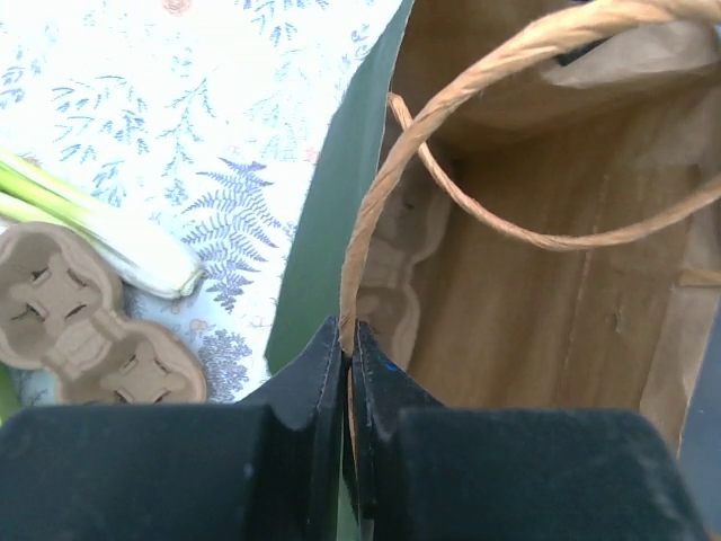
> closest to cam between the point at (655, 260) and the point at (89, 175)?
The point at (655, 260).
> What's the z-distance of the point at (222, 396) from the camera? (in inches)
Roughly 17.3 in.
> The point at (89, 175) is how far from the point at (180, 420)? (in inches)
Roughly 18.6 in.
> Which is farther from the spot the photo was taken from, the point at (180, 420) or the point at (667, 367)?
The point at (667, 367).
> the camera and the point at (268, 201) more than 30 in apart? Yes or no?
No.
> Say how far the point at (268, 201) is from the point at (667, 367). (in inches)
Roughly 15.0 in.
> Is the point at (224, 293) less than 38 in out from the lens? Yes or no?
Yes.
